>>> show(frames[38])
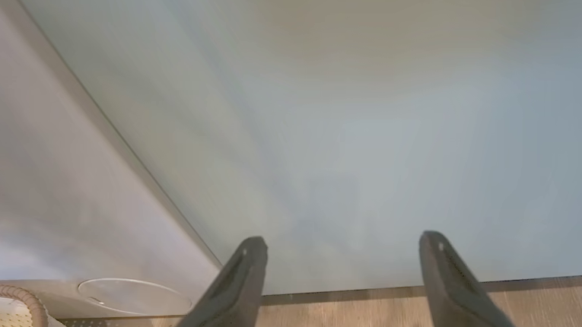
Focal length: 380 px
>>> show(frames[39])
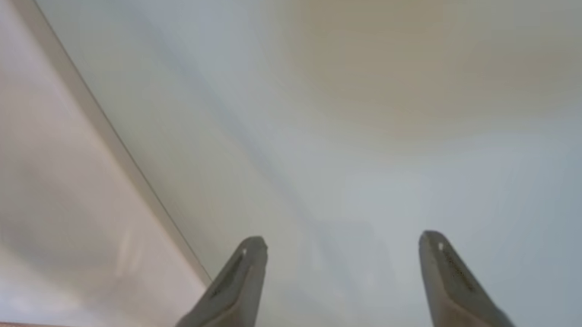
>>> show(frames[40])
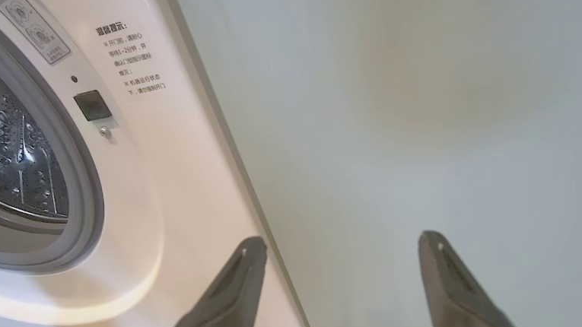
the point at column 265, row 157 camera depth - 0.29 meters
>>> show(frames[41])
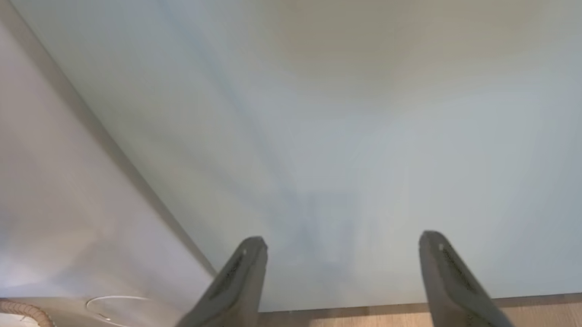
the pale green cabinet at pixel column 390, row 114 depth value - 0.19 meters
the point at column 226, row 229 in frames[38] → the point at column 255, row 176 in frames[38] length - 0.07 meters
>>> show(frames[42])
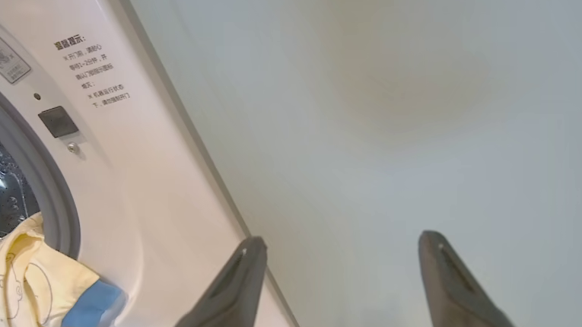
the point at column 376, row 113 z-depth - 0.26 meters
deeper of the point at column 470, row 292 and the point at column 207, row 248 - The point at column 207, row 248
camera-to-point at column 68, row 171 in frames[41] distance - 0.24 meters
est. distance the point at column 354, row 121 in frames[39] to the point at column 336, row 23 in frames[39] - 0.05 meters
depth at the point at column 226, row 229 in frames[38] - 0.29 meters
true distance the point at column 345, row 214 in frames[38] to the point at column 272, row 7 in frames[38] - 0.15 meters
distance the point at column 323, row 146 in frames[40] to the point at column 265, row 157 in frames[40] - 0.05 meters
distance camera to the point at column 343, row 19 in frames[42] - 0.23 meters
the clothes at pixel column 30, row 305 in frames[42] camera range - 0.40 meters
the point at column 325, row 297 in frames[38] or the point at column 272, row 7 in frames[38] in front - The point at column 272, row 7 in frames[38]
